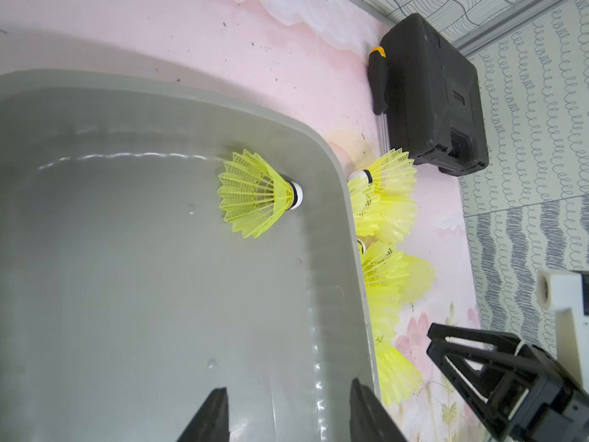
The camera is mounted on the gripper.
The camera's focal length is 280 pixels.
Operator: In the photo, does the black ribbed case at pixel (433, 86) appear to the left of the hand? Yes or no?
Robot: no
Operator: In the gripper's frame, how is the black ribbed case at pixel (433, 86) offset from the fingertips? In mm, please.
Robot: right: 203 millimeters; up: 95 millimeters; forward: 388 millimeters
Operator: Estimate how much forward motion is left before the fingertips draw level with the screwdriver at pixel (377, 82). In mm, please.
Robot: 393 millimeters
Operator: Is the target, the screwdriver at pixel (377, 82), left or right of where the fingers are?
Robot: right
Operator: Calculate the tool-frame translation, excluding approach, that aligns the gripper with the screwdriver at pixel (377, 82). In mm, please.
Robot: right: 125 millimeters; up: 100 millimeters
